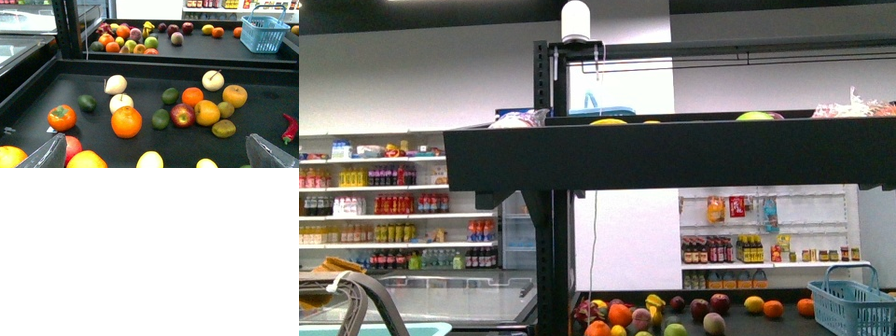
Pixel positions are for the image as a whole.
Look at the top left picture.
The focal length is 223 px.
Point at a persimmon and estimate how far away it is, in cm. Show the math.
Pixel: (62, 117)
Opposite edges: (49, 124), (74, 112)
Size in pixels = √((74 - 49)² + (124 - 112)²) = 28 px
Real size ≈ 8.7 cm
Distance = focal length × real size / size in pixels = 223 × 8.7 / 28 = 69.3 cm
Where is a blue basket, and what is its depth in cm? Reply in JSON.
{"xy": [264, 31], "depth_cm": 146.0}
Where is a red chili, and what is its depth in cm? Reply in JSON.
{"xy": [290, 127], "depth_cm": 75.6}
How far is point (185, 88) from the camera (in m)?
1.005
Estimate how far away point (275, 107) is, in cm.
87.6
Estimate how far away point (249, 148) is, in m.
0.099
